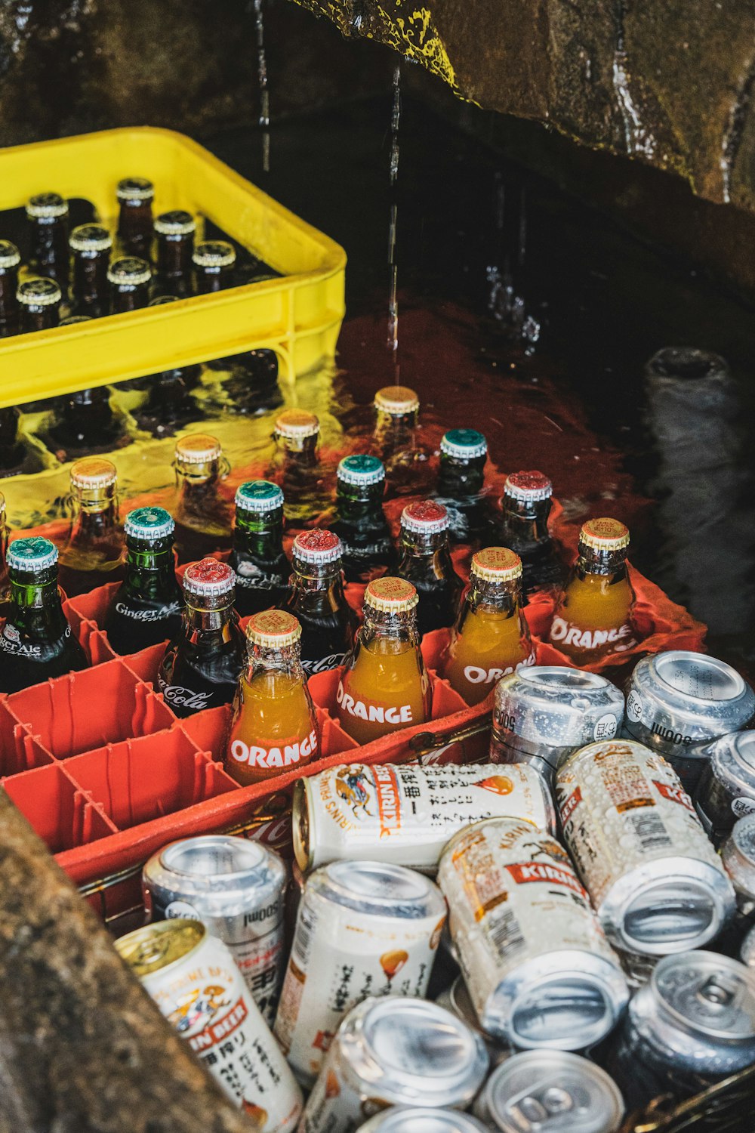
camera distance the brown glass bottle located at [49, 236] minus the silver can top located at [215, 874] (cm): 64.6
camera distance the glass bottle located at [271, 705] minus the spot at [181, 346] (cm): -32.3
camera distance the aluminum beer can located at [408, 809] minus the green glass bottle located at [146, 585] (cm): -22.4
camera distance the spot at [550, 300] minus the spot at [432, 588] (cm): 61.1
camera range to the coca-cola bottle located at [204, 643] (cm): 107.5
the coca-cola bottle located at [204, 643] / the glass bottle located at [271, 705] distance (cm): 7.7
